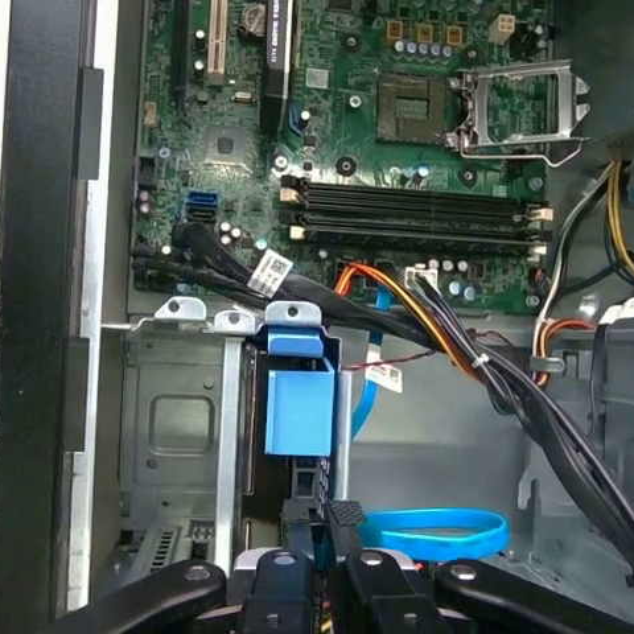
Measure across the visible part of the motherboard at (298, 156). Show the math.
Actual size ≈ 22.0 cm
Opposite edges: (138, 156), (519, 156)
Size in pixels = 519 − 138 = 381 px
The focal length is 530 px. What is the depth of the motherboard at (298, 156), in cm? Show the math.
Depth = focal length × actual size ÷ size in pixels = 530 × 22.0 ÷ 381 = 30.6 cm
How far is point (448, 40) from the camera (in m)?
0.312
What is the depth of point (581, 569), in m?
0.277
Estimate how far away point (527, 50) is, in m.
0.317
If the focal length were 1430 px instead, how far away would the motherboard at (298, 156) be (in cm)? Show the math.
Depth = focal length × actual size ÷ size in pixels = 1430 × 22.0 ÷ 381 = 82.6 cm
